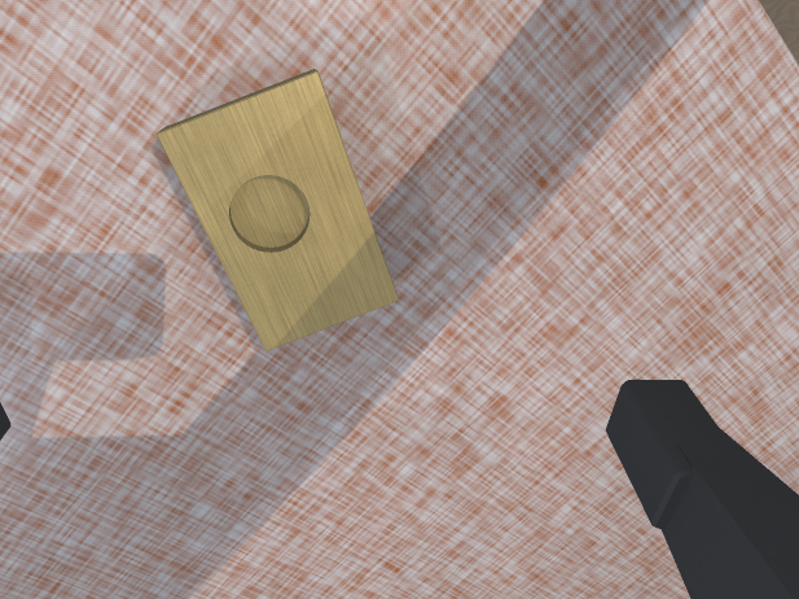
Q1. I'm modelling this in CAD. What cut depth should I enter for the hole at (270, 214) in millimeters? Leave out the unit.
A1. 6

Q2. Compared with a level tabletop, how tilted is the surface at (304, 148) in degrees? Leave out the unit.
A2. 0

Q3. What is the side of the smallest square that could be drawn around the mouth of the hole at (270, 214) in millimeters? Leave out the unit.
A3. 30

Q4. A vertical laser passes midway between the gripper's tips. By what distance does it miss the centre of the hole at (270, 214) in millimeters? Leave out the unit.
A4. 6

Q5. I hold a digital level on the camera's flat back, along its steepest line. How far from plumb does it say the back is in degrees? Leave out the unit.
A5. 62

